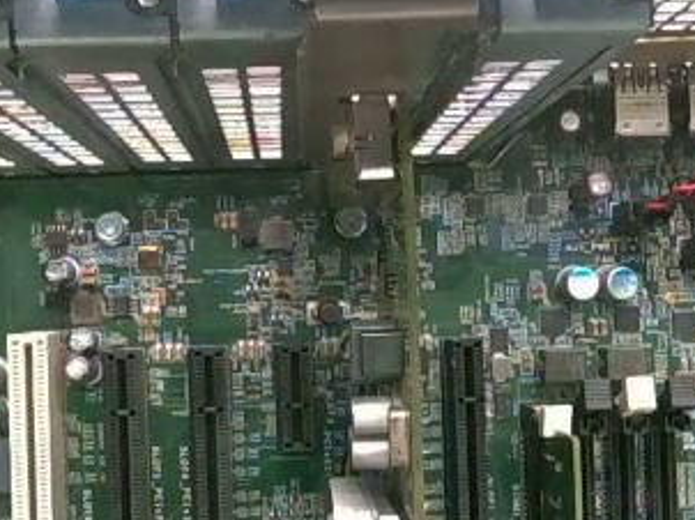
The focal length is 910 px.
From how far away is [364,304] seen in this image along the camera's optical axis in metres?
0.22

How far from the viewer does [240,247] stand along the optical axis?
0.22 metres

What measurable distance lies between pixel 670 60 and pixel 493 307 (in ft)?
0.23

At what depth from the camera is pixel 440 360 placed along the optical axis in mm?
221

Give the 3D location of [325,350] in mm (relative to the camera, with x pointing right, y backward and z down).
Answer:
(-5, -221, 22)

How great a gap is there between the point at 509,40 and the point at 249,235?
0.11m

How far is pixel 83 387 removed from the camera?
21.5 centimetres

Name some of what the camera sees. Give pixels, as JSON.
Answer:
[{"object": "gpu", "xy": [380, 429]}]

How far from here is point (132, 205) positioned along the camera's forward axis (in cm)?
22.0

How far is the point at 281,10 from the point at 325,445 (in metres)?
0.13

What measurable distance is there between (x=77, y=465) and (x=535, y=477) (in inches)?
4.34

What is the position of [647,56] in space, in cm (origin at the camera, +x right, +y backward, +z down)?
(6.8, -20.8, -4.6)

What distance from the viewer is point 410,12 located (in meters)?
0.12

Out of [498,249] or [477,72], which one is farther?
[498,249]

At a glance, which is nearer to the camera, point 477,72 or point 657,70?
point 477,72

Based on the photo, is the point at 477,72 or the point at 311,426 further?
the point at 311,426

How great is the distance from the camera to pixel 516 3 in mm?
117

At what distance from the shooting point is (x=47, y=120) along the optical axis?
6.20 inches
